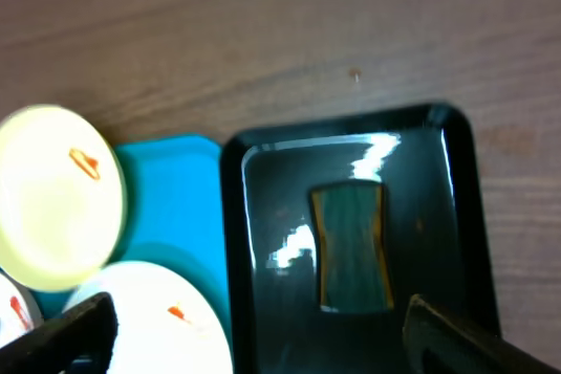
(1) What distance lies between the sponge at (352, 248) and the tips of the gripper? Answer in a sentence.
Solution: The Euclidean distance from the gripper fingertips to the sponge at (352, 248) is 199 mm.
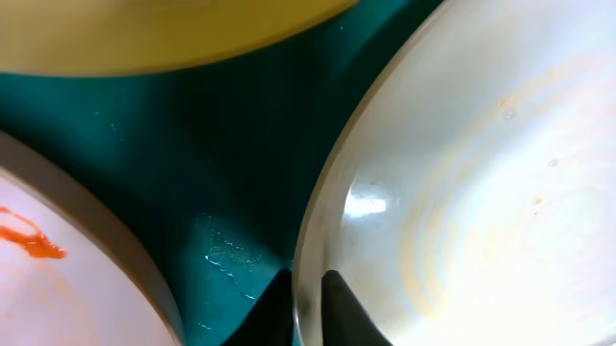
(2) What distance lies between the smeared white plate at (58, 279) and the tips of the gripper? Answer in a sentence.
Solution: The Euclidean distance from the gripper fingertips to the smeared white plate at (58, 279) is 73 mm.
